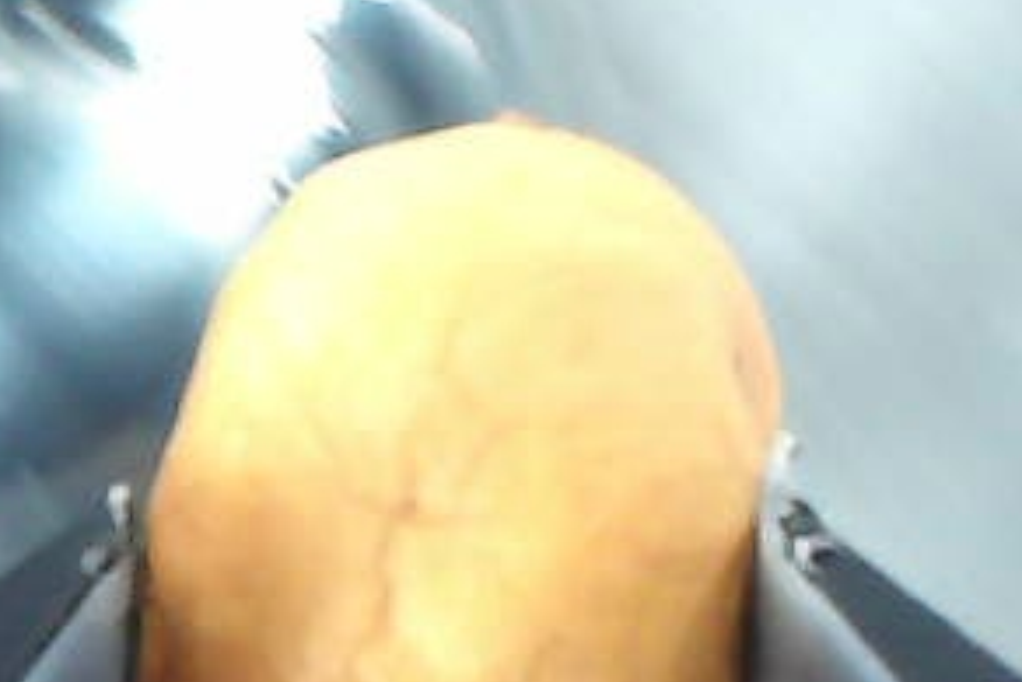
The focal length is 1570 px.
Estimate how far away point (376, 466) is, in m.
0.111
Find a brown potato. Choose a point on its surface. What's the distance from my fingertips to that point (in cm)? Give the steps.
Where the fingertips would meet: at (442, 533), depth ≈ 13.4 cm
Brown potato: at (460, 487), depth ≈ 11.1 cm
Forward = object depth - fingertip depth = 11.1 - 13.4 = -2.3 cm
Right of the fingertips ≈ 0.1 cm
Down from the fingertips ≈ -0.8 cm
Total distance = √(forward² + right² + down²) = √((-2.3)² + 0.1² + (-0.8)²) = 2.4 cm
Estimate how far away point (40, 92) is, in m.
0.397
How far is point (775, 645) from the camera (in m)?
0.122
